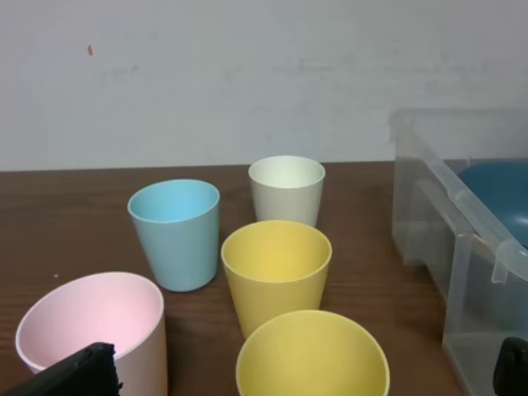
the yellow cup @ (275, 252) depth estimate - 31.8 cm
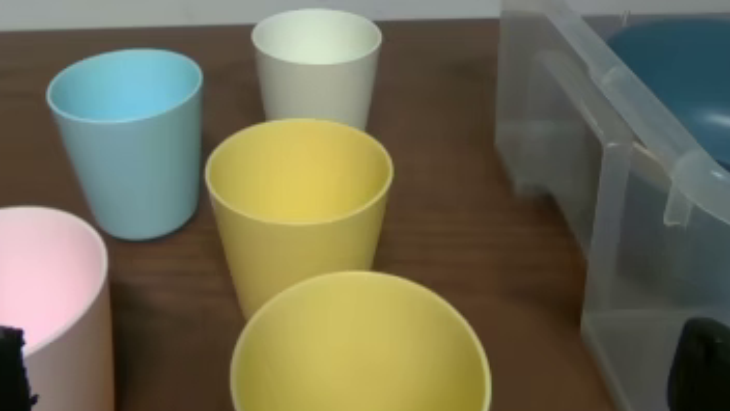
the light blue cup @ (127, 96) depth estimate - 36.5 cm
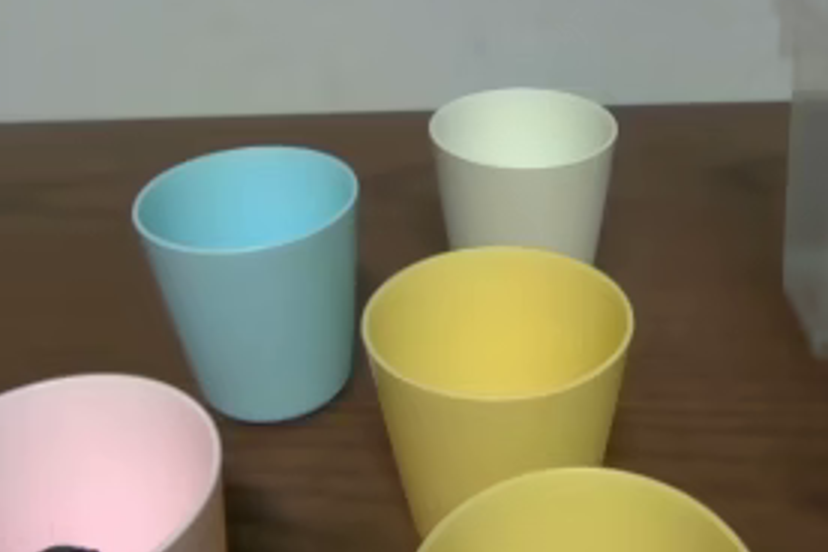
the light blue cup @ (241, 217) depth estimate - 36.3 cm
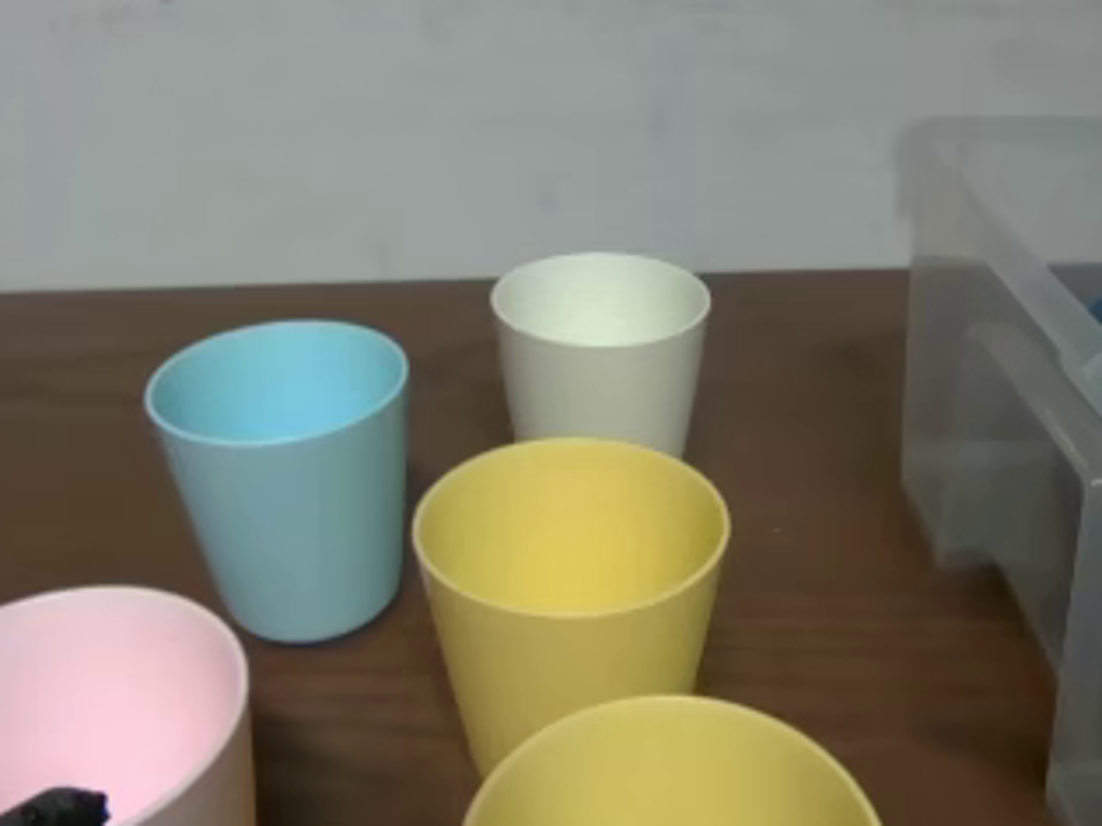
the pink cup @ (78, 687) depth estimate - 25.9 cm
